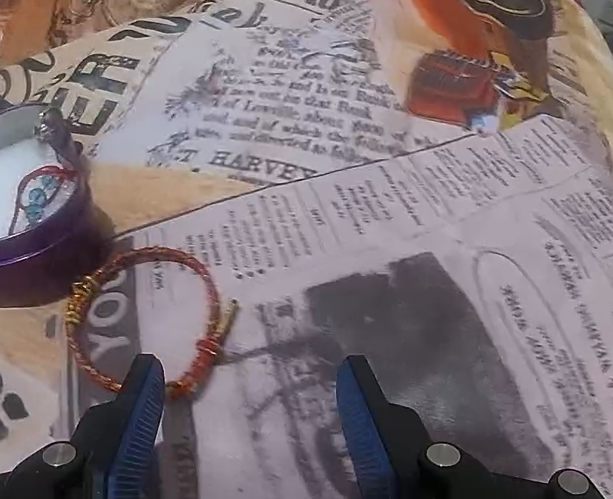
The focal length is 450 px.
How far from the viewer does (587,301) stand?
153mm

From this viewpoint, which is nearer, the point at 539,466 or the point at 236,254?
the point at 539,466

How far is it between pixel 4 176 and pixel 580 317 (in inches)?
9.79

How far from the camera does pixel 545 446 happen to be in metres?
0.118

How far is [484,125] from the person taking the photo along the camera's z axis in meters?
0.224

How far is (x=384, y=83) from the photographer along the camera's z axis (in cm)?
23.7

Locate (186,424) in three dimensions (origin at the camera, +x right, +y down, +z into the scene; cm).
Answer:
(-3.5, 5.3, 12.7)

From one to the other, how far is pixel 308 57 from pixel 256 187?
10.8 centimetres

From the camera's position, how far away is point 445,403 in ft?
0.428

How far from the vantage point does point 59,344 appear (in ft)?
0.469

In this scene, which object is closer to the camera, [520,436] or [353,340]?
[520,436]

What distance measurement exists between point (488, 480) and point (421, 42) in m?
0.405

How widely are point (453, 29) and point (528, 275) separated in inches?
15.07

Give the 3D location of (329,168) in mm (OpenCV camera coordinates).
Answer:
(11, -36, 202)

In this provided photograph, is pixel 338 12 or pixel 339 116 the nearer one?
pixel 339 116

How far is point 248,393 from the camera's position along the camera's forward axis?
13.5 centimetres

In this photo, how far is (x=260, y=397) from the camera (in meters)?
0.134

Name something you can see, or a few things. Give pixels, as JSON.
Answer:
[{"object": "red-and-gold braided bangle", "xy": [150, 322]}]
